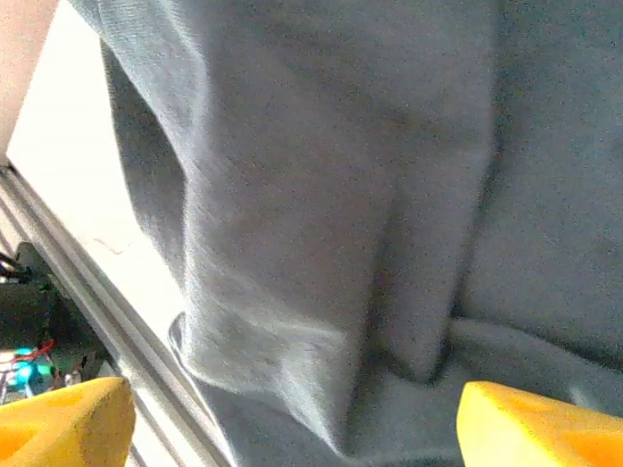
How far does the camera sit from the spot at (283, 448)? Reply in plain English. Around 14.9 centimeters.
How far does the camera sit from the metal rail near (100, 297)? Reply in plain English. Around 36.1 centimeters.
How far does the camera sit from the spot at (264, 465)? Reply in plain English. Around 14.9 centimeters.
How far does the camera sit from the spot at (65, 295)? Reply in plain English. Around 39.0 centimeters.
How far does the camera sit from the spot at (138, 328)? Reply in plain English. Around 32.5 centimeters.
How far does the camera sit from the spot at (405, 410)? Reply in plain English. Around 12.6 centimeters.
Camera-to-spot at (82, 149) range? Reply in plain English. Depth: 41.7 centimeters.
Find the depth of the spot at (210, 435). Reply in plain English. 26.6 centimeters.
